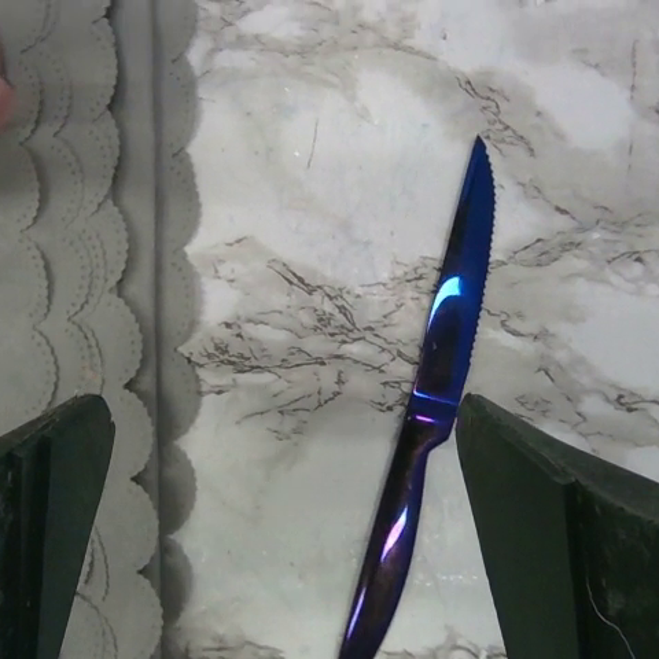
<question>Which way do you shift the gripper sideways to narrow the gap between it and the knife near (455,312)?</question>
<answer>right</answer>
<question>Does the gripper overshoot the knife near (455,312) with its fingertips when it advances 40 mm in its pointing direction?</question>
<answer>nope</answer>
